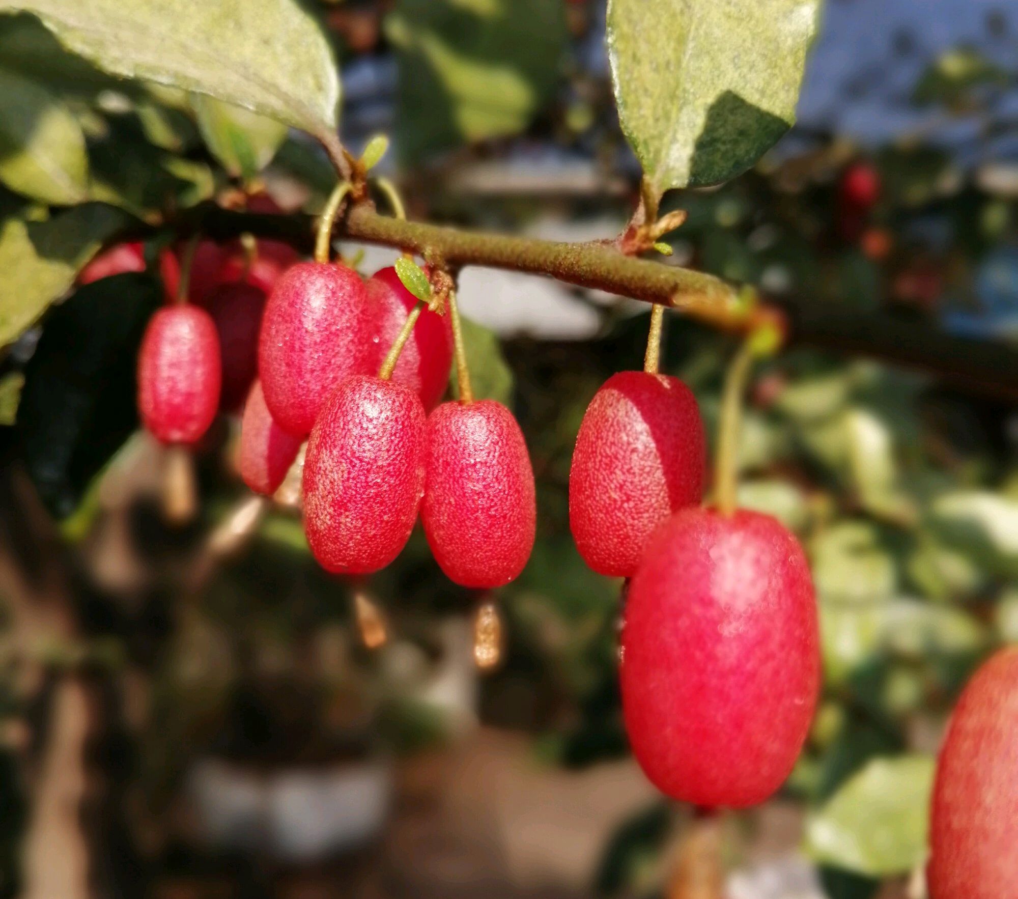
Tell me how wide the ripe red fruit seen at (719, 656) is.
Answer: 0.013 m
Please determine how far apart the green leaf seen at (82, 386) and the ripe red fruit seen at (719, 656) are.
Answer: 0.072 m
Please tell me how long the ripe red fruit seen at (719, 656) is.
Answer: 0.019 m
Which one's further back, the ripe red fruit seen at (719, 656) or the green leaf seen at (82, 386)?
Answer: the green leaf
